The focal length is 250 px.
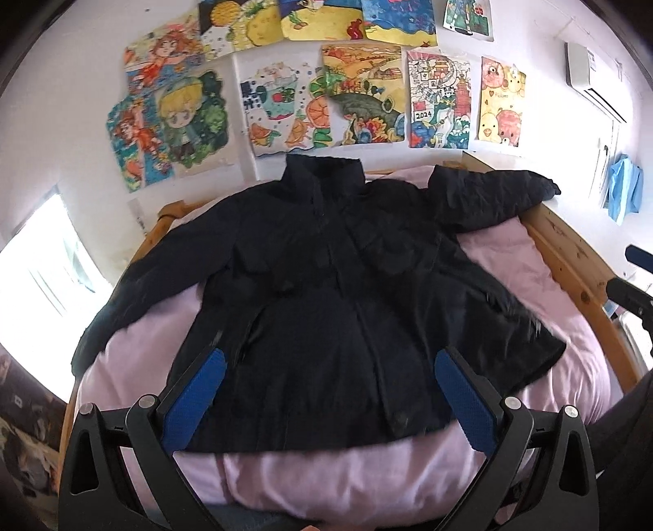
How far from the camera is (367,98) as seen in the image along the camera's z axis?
25.00 inches

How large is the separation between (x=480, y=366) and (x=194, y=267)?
0.46 metres

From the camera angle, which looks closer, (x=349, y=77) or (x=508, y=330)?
(x=508, y=330)

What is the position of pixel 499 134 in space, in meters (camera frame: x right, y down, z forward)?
(0.667, -0.544, 0.707)

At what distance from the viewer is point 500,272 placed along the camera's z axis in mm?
410

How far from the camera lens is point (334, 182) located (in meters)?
0.61

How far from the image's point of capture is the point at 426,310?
0.28 metres

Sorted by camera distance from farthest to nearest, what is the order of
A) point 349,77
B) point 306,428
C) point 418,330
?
point 349,77, point 418,330, point 306,428

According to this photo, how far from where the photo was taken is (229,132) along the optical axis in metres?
0.66

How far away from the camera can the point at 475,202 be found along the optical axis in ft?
1.68

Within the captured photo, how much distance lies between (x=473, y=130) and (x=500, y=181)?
351 mm

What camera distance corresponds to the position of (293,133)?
69.5 centimetres

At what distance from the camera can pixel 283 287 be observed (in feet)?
1.39

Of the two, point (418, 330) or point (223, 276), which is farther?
point (223, 276)

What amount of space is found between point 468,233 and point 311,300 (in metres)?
0.41

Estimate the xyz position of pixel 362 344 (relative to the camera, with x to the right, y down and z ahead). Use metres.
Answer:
(0.034, 0.071, 0.245)

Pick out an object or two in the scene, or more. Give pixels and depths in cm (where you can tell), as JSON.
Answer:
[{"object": "pink bed", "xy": [327, 470], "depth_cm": 20.1}, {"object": "black jacket", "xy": [327, 286]}]

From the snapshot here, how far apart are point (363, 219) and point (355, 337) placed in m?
0.36
